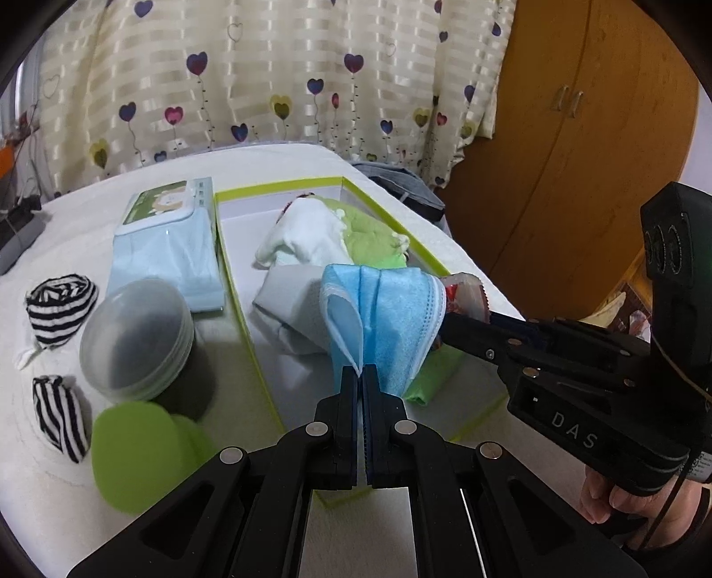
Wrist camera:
Next: depth of the point at (465,261) minus depth of the point at (518,397). I need it in m. Digits only. 0.20
Next: depth of the point at (416,118) minus depth of the point at (413,246). I need it in m. Digits only. 0.52
Next: depth of the point at (309,267) minus depth of the point at (322,439). I need it in m. Digits only. 0.09
how far between the point at (416,118) and the point at (465,261)
I need it in m. Digits only. 0.74
